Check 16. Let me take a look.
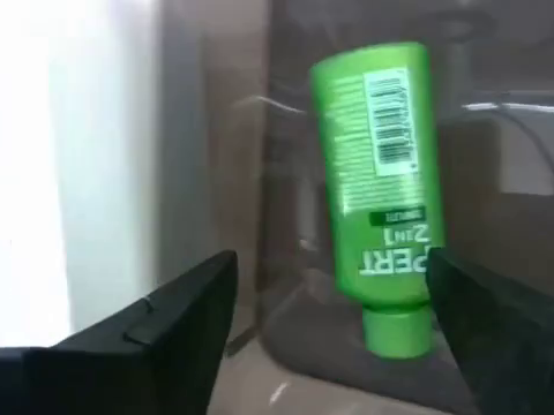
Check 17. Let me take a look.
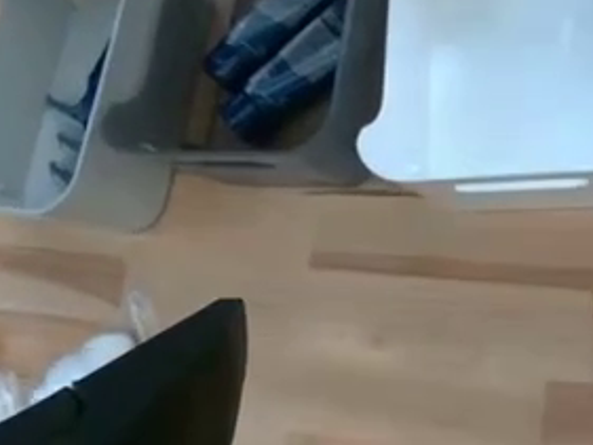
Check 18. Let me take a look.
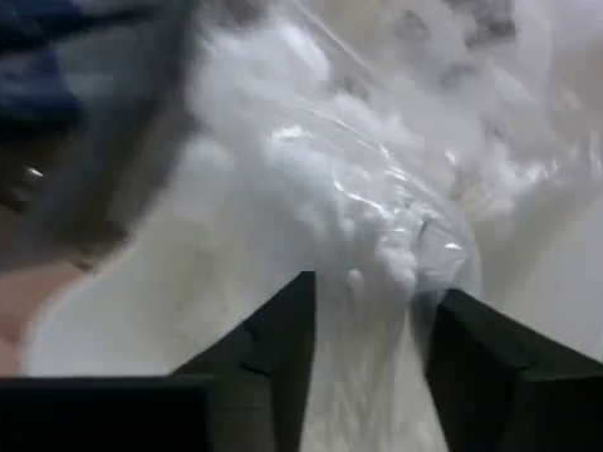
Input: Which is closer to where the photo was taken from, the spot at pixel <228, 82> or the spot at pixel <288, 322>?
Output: the spot at pixel <288, 322>
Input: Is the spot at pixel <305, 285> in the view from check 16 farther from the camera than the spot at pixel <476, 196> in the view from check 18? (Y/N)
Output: Y
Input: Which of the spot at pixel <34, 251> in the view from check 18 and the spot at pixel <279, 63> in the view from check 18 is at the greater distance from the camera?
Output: the spot at pixel <34, 251> in the view from check 18
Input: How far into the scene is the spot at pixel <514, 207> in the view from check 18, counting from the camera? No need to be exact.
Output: roughly 0.14 m
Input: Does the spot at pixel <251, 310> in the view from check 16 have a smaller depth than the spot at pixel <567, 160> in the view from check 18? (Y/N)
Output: N
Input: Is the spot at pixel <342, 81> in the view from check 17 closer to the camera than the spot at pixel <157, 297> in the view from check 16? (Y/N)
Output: N
